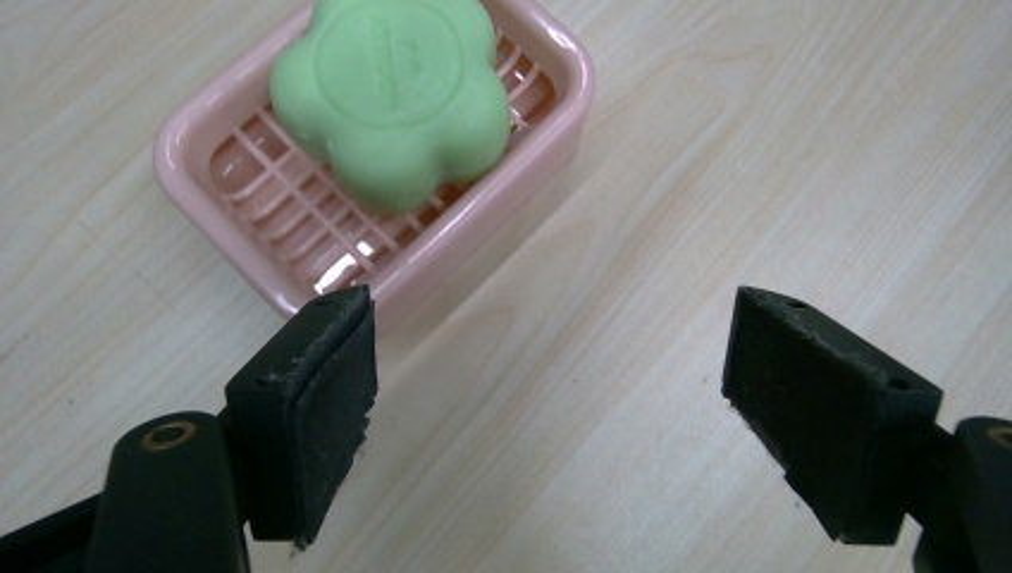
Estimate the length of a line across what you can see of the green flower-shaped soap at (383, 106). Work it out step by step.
Actual span ≈ 6.4 cm
Edge pixels: (273, 106), (511, 106)
Span in pixels = 511 - 273 = 238 px
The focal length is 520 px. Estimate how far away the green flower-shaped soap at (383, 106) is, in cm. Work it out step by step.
Distance = focal length × actual span / span in pixels = 520 × 6.4 / 238 = 14.0 cm
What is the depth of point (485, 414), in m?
0.172
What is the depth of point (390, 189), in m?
0.137
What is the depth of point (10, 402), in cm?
16.4
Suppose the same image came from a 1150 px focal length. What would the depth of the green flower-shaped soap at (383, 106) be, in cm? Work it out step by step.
Distance = focal length × actual span / span in pixels = 1150 × 6.4 / 238 = 30.9 cm
